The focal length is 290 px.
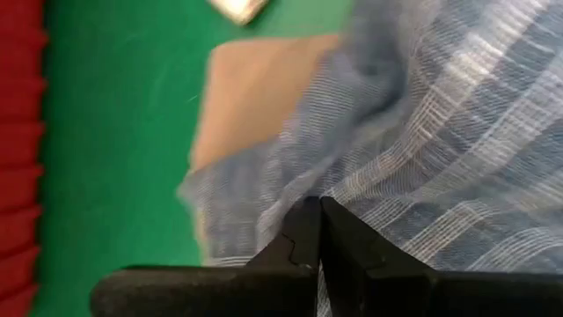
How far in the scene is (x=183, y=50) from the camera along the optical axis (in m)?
0.18

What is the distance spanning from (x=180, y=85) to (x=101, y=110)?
0.07 meters

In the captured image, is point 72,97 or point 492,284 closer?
point 492,284

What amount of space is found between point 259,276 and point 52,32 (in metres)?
0.26

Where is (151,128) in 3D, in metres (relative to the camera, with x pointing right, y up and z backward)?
(-0.090, 0.023, -0.193)

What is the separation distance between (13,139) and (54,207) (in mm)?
57

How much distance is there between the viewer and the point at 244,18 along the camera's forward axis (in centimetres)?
16.8

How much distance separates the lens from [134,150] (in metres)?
0.20

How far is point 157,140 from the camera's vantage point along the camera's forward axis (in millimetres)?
193

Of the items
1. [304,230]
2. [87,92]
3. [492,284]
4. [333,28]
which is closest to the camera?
[492,284]

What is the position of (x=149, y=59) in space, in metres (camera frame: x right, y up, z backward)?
(-0.090, 0.068, -0.189)

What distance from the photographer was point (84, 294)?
0.719 feet

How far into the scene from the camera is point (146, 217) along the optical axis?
7.90 inches

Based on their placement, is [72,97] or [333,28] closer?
[333,28]

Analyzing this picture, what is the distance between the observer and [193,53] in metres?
0.18

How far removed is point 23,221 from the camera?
206 mm

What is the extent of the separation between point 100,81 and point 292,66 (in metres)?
0.14

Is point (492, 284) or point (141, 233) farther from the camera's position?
point (141, 233)

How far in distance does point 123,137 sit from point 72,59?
68 millimetres

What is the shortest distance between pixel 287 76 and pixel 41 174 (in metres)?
0.20

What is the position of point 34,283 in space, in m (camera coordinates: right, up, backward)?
(-0.197, -0.097, -0.223)

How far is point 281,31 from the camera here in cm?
16.8

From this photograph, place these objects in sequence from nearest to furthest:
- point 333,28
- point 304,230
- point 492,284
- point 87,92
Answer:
point 492,284
point 304,230
point 333,28
point 87,92
